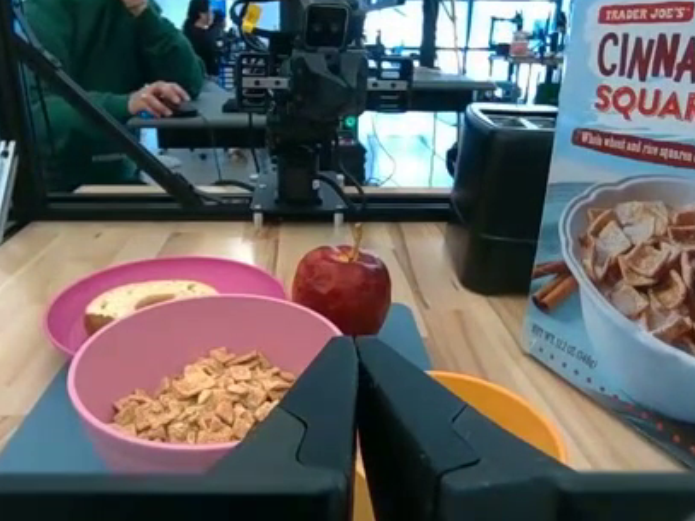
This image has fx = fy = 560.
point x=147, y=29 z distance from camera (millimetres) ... 1214
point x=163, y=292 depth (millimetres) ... 461
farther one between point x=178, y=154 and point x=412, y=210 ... point x=178, y=154
